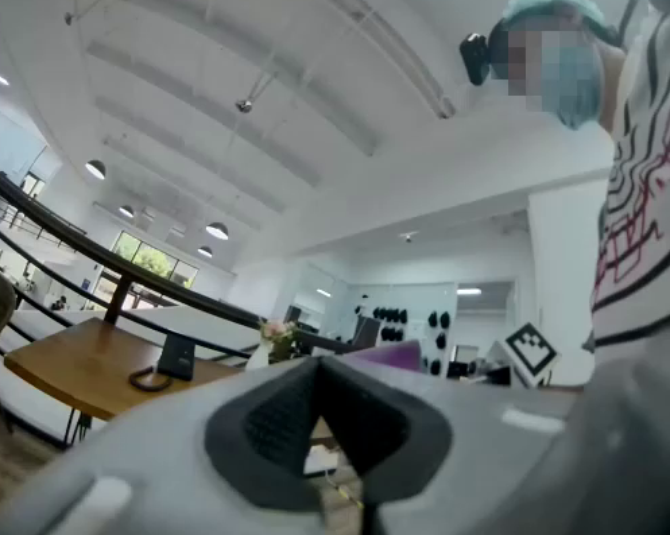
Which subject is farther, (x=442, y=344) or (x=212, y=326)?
(x=442, y=344)

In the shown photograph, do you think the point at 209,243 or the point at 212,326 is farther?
the point at 209,243

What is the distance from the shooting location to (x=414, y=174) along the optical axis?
238.1 cm

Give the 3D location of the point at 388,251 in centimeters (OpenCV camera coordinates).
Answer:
(136.9, -40.4, 511.2)

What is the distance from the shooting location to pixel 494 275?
341.1 cm

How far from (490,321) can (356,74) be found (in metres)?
5.24

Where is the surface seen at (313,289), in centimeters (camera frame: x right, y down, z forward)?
(-57.2, 58.5, 542.4)

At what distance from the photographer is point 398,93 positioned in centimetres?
234.5

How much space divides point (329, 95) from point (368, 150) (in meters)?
1.16

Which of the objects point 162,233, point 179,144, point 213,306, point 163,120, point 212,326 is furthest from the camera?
point 162,233

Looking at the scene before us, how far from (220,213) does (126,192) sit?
10.888 ft

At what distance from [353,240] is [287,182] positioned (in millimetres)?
2637

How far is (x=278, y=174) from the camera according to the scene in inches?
168.78

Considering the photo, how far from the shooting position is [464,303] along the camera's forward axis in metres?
4.25

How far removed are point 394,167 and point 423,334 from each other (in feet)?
10.64

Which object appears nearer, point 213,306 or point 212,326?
point 213,306

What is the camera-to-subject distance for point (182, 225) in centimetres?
551.8

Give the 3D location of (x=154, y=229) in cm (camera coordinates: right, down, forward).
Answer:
(-575.5, -118.7, 498.8)

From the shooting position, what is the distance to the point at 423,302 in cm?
431.9

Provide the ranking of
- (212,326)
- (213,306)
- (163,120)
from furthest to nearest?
1. (163,120)
2. (212,326)
3. (213,306)

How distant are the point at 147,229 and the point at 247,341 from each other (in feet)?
18.39

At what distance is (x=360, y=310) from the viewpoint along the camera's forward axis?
5332mm

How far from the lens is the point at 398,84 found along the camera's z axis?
2208 millimetres
